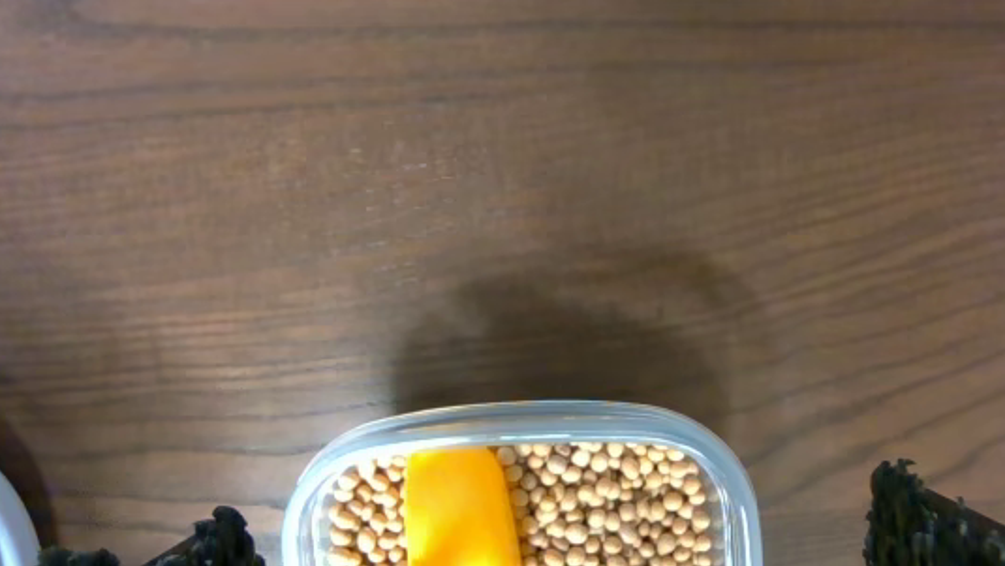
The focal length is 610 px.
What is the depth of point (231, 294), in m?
0.268
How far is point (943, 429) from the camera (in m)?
0.264
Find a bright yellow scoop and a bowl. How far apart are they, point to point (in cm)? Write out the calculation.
Bright yellow scoop: at (461, 533), depth ~ 19.5 cm
Bowl: at (478, 425), depth ~ 20.1 cm
Gap in the image plane ~ 3.4 cm
Depth gap = 20.1 - 19.5 = 0.6 cm
Total distance = sqrt(gap in the image plane**2 + depth gap**2) = sqrt(3.4**2 + 0.6**2) = 3.5 cm
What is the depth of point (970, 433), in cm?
26.4
